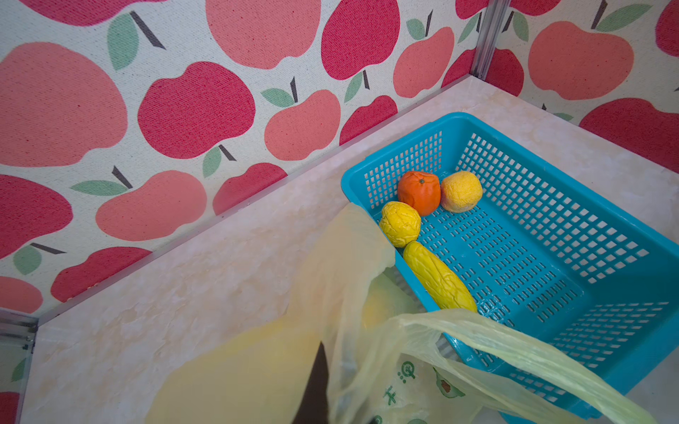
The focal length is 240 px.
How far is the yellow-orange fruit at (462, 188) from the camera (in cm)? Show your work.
Real size ≈ 6.4 cm
Edges: (462, 171), (462, 212)
Size in pixels = 212 − 171 = 41 px
Distance from the camera = focal length × real size ÷ size in pixels = 240 × 6.4 ÷ 41 = 37.5 cm
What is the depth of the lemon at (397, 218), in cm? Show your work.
Real size ≈ 7.0 cm
Edges: (386, 204), (414, 241)
Size in pixels = √((414 − 386)² + (241 − 204)²) = 46 px
Distance from the camera = focal length × real size ÷ size in pixels = 240 × 7.0 ÷ 46 = 36.5 cm
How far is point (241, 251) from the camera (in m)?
0.467
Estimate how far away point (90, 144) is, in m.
0.360
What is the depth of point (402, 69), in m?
0.569
